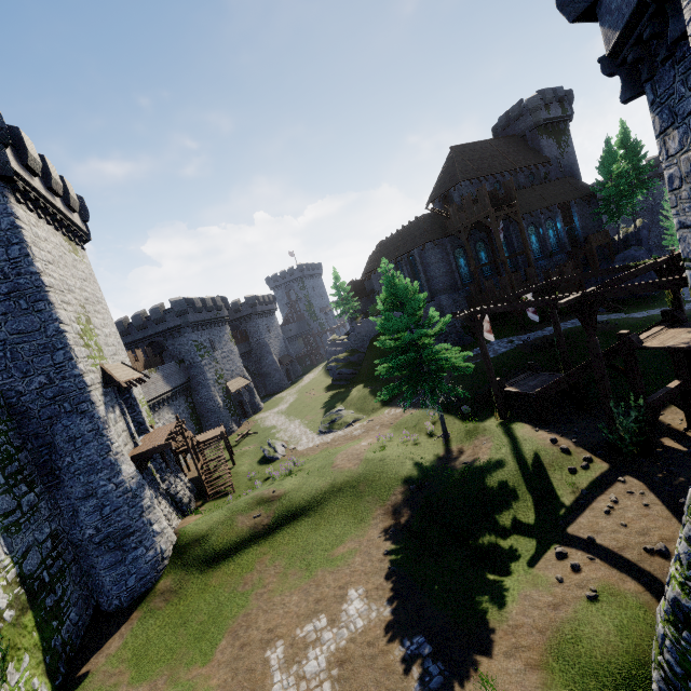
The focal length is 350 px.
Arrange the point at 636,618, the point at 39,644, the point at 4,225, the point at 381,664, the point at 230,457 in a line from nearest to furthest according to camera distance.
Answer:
the point at 636,618 → the point at 381,664 → the point at 39,644 → the point at 4,225 → the point at 230,457

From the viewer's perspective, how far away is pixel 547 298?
1468 centimetres

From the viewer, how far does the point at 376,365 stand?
4094 centimetres

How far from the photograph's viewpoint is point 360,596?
12.2 meters

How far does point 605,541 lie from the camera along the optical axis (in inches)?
414

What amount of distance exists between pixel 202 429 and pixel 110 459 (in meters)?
25.5

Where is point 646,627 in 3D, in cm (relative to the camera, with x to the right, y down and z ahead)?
(711, 668, 817)

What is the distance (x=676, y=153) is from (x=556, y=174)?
154 feet

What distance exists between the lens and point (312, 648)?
1087 cm

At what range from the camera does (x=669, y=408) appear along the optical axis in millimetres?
17828

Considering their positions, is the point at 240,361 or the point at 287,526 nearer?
the point at 287,526

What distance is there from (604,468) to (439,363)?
313 inches

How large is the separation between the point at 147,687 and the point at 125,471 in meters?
8.38

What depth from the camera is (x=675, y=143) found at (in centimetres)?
848

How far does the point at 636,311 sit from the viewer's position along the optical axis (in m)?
34.4

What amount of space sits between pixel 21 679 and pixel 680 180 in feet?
78.7

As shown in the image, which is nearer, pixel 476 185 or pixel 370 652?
pixel 370 652

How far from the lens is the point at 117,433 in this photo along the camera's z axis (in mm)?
17688

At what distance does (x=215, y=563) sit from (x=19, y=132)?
2305 centimetres

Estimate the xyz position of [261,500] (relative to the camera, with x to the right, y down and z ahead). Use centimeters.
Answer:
(-482, 892, 1989)

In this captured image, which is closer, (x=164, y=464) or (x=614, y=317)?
(x=164, y=464)

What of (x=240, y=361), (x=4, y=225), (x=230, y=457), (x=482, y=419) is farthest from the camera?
(x=240, y=361)

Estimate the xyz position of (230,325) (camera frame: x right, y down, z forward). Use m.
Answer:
(-20.46, -3.55, 61.47)
